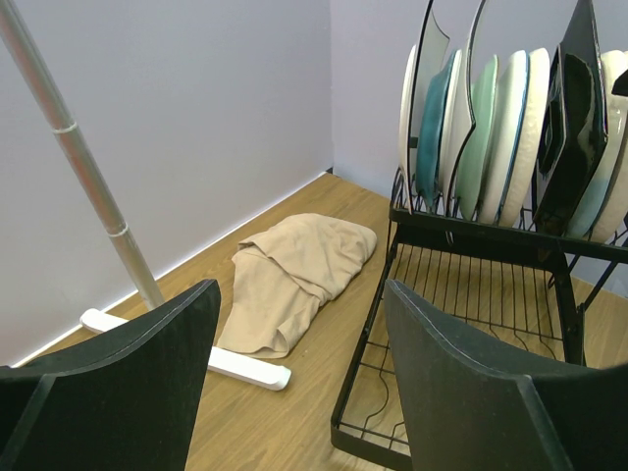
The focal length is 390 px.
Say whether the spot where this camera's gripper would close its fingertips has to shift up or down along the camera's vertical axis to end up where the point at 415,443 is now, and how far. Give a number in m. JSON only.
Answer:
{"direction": "down", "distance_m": 0.038}

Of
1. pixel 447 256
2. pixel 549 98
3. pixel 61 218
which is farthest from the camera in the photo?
pixel 447 256

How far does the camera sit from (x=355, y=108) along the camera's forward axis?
2.909 feet

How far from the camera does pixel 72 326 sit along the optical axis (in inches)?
25.52

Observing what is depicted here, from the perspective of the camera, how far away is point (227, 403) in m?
0.537

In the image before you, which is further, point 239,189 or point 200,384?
point 239,189

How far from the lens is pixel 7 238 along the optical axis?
0.525m

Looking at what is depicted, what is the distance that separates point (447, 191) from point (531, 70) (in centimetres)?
14.2

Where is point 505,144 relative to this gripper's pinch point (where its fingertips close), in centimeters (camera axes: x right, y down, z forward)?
(18.9, -11.1, 21.9)

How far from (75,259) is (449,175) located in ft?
1.878

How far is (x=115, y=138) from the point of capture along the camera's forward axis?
0.578 metres

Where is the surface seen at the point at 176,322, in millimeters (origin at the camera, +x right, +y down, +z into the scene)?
(-39, 23, 106)

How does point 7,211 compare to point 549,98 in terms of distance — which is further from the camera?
point 7,211

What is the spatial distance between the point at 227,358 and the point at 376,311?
23.9 cm

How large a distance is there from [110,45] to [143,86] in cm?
6.9

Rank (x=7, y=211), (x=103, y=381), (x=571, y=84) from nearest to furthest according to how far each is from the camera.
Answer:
(x=103, y=381) < (x=571, y=84) < (x=7, y=211)

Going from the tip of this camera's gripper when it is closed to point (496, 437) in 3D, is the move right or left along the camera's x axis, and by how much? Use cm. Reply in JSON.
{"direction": "right", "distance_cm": 3.5}

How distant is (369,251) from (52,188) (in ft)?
1.725

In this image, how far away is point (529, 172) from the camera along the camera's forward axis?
368mm

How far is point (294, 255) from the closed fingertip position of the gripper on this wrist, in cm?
55.8

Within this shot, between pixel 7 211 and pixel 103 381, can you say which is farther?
pixel 7 211

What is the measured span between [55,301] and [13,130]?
27.3 centimetres

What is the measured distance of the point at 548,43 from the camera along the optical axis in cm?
59.8

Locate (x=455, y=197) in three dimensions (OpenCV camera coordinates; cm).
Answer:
(15.2, -4.6, 42.0)

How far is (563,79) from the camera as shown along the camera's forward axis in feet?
1.203

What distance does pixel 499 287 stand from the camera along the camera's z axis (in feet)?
2.150

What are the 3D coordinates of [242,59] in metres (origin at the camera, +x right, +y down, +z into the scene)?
(-0.133, -0.325, 0.687)
